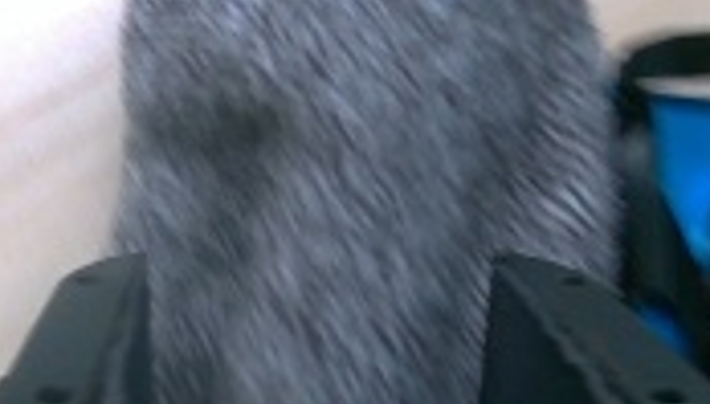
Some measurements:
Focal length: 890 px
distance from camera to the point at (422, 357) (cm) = 9.8
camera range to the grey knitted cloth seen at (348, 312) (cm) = 9.8
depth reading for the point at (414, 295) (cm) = 10.0
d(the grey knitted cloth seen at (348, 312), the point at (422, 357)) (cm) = 0.9
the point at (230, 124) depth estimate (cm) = 10.7
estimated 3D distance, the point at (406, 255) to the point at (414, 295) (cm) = 0.5
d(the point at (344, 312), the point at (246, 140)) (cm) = 2.5
